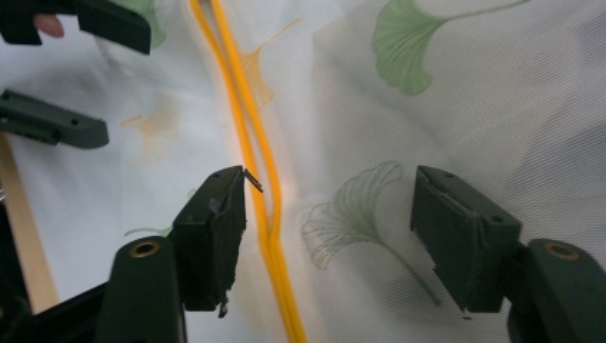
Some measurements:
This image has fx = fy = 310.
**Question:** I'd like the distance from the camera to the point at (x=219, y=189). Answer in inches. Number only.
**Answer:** 3.4

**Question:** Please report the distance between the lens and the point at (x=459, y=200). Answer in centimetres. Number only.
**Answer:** 8.1

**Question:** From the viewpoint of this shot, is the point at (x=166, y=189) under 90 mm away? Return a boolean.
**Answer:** False

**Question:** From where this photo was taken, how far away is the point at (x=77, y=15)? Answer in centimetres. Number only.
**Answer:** 18.0

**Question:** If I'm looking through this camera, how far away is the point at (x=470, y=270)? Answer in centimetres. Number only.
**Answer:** 7.4

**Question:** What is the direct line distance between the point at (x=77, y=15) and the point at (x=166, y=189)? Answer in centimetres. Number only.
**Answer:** 11.4

